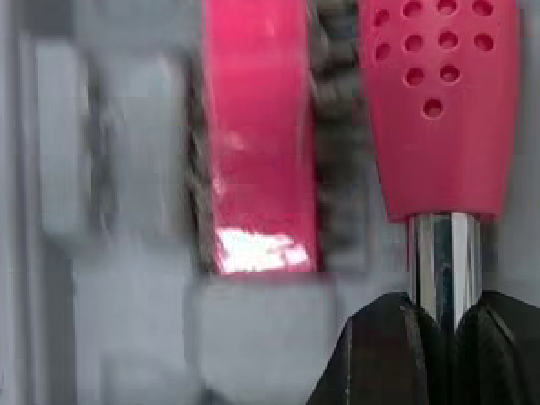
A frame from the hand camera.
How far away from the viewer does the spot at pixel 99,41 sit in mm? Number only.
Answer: 129
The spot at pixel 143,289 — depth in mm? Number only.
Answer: 126
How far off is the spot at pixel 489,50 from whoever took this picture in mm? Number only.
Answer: 95
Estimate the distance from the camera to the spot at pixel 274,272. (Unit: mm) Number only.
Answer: 114
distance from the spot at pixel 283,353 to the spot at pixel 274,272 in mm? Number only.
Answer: 13
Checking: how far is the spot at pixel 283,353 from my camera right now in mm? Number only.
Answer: 116
